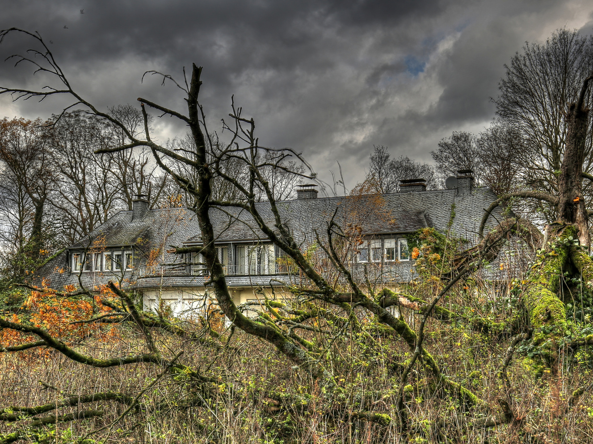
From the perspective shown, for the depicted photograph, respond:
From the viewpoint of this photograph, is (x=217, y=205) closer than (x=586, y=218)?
Yes

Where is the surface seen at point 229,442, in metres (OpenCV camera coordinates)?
(-0.54, 1.76, 3.99)

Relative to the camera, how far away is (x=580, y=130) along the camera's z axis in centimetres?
613

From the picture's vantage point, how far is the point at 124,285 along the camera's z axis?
16944 mm

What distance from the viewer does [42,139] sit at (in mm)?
23437

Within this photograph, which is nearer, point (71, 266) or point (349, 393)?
point (349, 393)

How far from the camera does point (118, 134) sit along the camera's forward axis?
2419 centimetres

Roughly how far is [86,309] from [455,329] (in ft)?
15.5

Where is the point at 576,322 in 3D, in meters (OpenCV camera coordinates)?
(2.71, 0.98, 4.95)

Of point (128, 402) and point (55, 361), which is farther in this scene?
point (55, 361)

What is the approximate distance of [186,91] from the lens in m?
3.51

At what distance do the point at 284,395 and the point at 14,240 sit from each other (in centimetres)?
2094

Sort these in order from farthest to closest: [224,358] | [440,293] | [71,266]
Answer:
[71,266]
[224,358]
[440,293]

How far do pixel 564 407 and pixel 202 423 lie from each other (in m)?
2.83

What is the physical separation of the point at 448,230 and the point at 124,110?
21.7 metres

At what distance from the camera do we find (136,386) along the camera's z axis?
15.6 feet

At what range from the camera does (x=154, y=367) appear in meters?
5.30

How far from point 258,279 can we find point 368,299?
16.1 m

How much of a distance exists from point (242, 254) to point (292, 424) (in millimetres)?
17016

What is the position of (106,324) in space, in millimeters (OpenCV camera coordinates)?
(-2470, 1327, 6461)

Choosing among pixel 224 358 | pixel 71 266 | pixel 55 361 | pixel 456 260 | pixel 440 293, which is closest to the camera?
pixel 440 293

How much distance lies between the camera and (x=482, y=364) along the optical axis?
472 centimetres

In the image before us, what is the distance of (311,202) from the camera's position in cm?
2213
